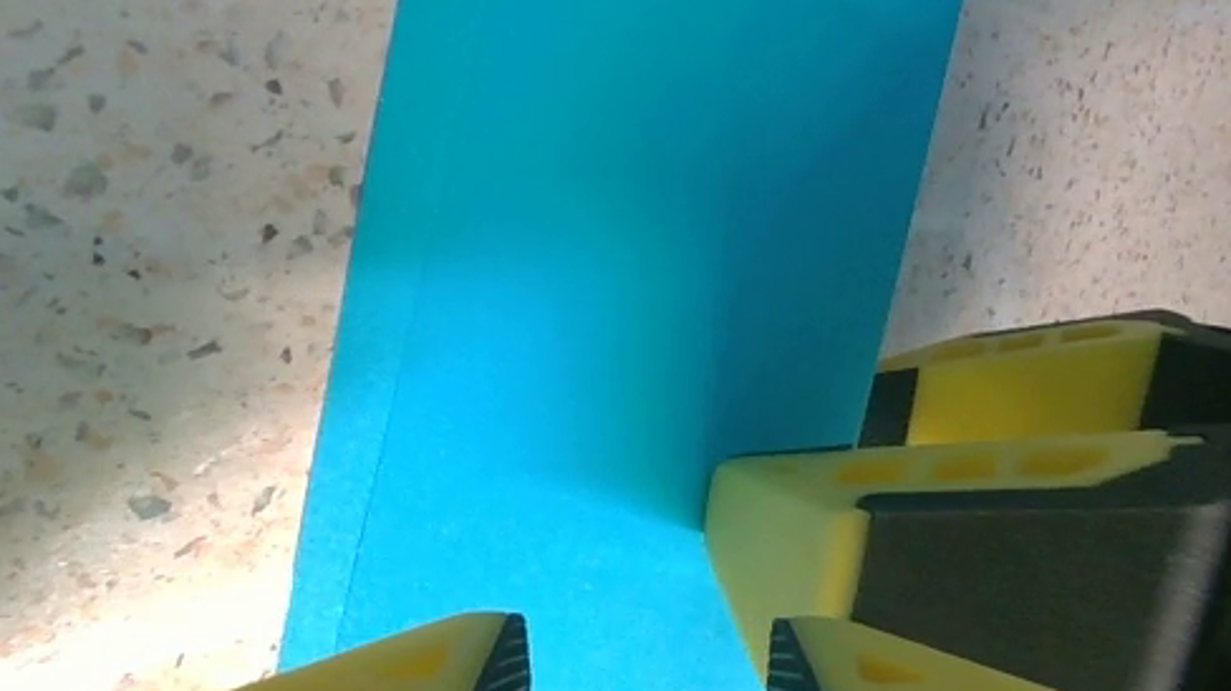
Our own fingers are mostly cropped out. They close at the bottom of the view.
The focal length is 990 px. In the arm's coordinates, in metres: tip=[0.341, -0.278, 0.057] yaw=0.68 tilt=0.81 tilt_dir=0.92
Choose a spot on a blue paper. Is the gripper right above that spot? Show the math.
Blue paper: pixel (662, 99)
Spot straight below the gripper: (391, 494)
Error right in the image: about 0.045 m
Error up in the image: about 0.046 m
Image right, in the arm's axes = (cos(yaw), sin(yaw)) = (cos(0.68), sin(0.68)) = (0.778, 0.629)
Image up, in the arm's axes = (-sin(yaw), cos(yaw)) = (-0.629, 0.778)
Move = error right * image right + error up * image up = 0.045 * (0.778, 0.629) + 0.046 * (-0.629, 0.778) = (0.006, 0.064) m
New position = tip + move = (0.341, -0.278) + (0.006, 0.064) = (0.347, -0.214) m
Distance to move = sqrt(0.006^2 + 0.064^2) = 0.064 m
Lined up (within 0.02 m)? 0.064 >= 0.02, so no
